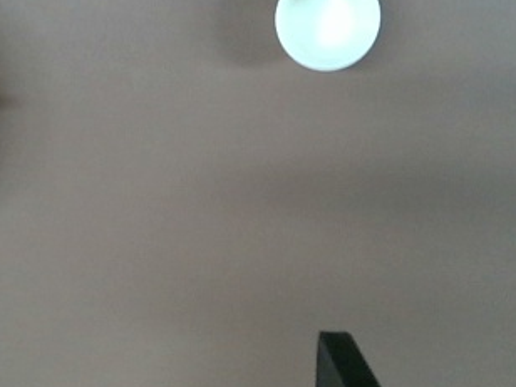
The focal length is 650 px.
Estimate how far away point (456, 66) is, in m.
0.566
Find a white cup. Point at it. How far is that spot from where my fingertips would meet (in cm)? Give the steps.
Where the fingertips would meet: pixel (125, 366), depth ~ 16.4 cm
White cup: pixel (330, 5), depth ~ 49.4 cm
Ahead = object depth - fingertip depth = 49.4 - 16.4 = 33.0 cm
Right of the fingertips ~ 13.6 cm
Down from the fingertips ~ -15.0 cm
Distance = sqrt(ahead**2 + right**2 + down**2) = sqrt(33.0**2 + 13.6**2 + (-15.0)**2) = 38.7 cm
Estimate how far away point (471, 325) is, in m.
0.604
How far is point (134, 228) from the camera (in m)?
0.610
